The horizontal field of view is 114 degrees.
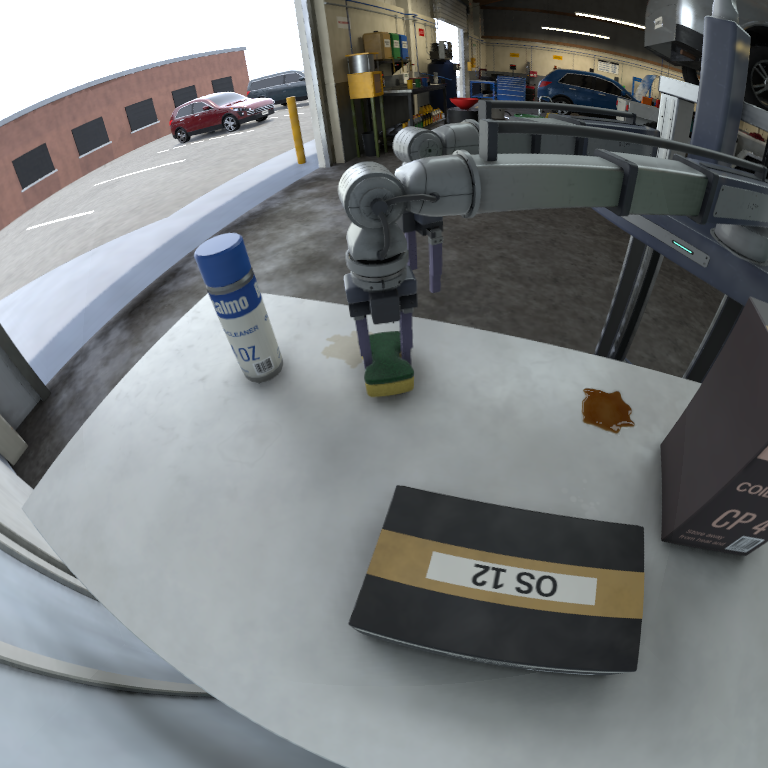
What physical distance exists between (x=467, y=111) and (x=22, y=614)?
516.2cm

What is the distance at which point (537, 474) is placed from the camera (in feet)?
1.36

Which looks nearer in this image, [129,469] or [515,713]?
[515,713]

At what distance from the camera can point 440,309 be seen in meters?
2.03

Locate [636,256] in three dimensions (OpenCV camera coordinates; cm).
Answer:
(76.5, -38.7, 95.0)

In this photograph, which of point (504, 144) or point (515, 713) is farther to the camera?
point (504, 144)

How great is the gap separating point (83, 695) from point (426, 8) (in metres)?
10.13

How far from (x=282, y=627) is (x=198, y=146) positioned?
39.395 feet

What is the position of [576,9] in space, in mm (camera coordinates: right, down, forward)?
(6944, -13509, 7861)

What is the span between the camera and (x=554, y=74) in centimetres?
703.2

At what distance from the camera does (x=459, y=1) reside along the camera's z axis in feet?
21.73

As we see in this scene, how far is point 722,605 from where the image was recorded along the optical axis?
25.8 centimetres

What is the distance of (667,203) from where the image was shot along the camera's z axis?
38.4 centimetres

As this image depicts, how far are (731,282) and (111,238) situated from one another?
5.60 metres

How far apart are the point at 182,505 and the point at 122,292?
311.4cm

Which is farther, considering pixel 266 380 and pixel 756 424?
pixel 266 380

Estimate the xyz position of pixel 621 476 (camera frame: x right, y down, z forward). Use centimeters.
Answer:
(28.6, 11.2, 39.5)

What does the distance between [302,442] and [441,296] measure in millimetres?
1782

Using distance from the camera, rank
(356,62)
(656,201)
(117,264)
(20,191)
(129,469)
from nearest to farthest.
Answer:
1. (656,201)
2. (129,469)
3. (117,264)
4. (356,62)
5. (20,191)

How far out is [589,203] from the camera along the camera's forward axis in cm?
38.0

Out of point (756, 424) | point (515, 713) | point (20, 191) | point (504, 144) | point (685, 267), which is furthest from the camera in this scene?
point (20, 191)

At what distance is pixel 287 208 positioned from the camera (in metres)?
3.38

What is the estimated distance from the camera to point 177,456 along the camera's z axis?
0.47 metres
